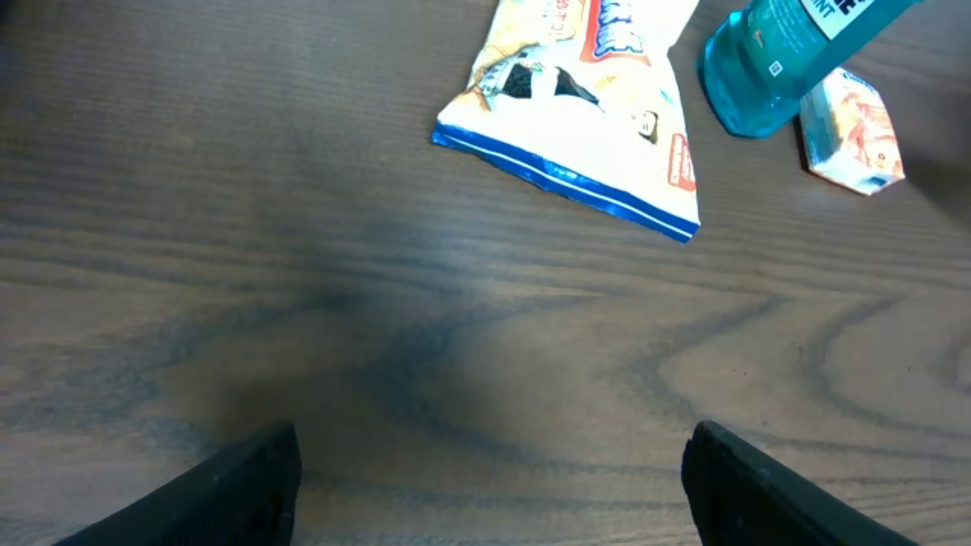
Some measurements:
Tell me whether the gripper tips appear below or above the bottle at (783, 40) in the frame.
The gripper tips appear below the bottle at (783, 40) in the frame.
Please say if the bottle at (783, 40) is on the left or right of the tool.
Going by the photo, right.
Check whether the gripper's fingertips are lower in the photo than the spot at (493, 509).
No.
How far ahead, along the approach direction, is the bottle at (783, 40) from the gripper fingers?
Roughly 8.5 inches.
